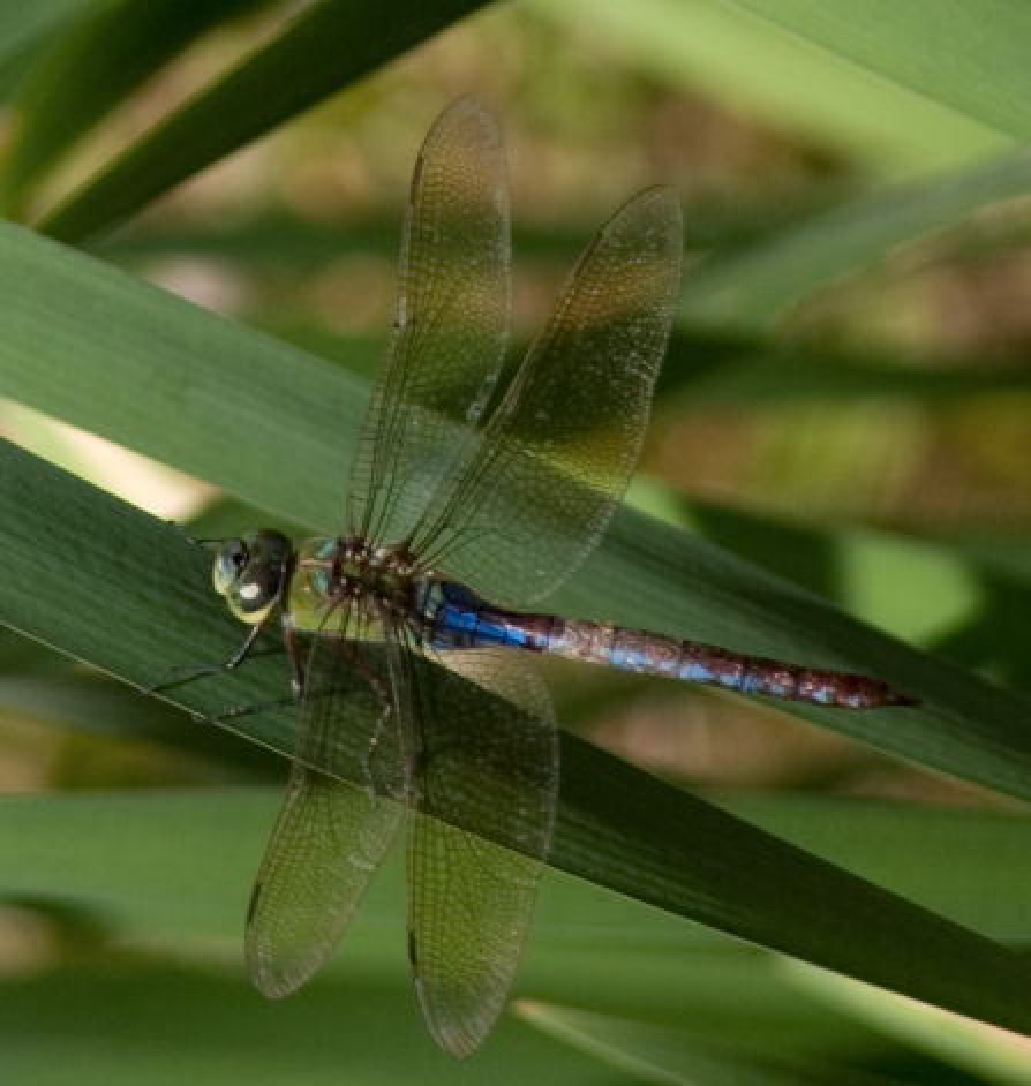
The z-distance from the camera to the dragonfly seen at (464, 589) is 8.7in.
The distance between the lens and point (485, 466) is 8.5in.
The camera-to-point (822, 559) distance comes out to 8.5in.
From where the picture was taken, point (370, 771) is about 7.3in away.
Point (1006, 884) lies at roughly 7.2in from the camera.
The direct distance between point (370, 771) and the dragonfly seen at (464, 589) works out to 1.6in.
